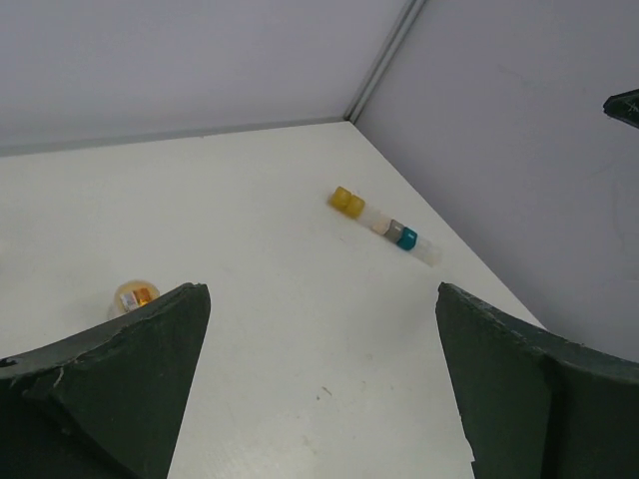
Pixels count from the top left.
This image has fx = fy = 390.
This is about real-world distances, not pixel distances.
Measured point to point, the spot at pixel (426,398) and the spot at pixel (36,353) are 54 cm apart.
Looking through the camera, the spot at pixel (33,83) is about 48 cm away.
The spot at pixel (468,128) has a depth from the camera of 80 cm.
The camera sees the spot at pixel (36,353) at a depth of 8 cm.
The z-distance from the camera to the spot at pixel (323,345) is 52 cm.
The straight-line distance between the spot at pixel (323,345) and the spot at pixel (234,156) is 37 cm.
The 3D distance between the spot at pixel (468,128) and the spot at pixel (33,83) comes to 74 cm.
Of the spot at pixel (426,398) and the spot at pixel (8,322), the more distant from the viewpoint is the spot at pixel (426,398).
